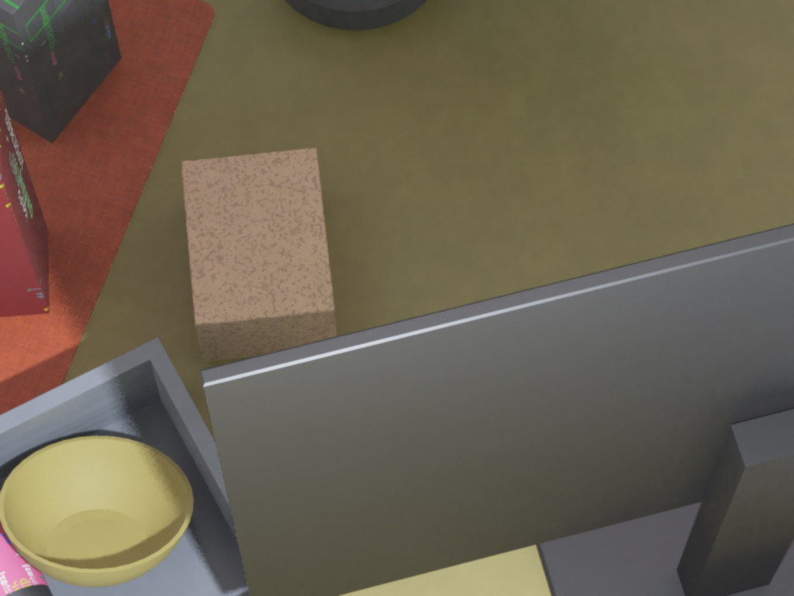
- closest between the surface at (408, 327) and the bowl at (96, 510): The surface at (408, 327).
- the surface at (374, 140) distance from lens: 5.3 ft.
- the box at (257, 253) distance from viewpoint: 5.0 ft.
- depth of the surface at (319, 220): 5.0 ft.
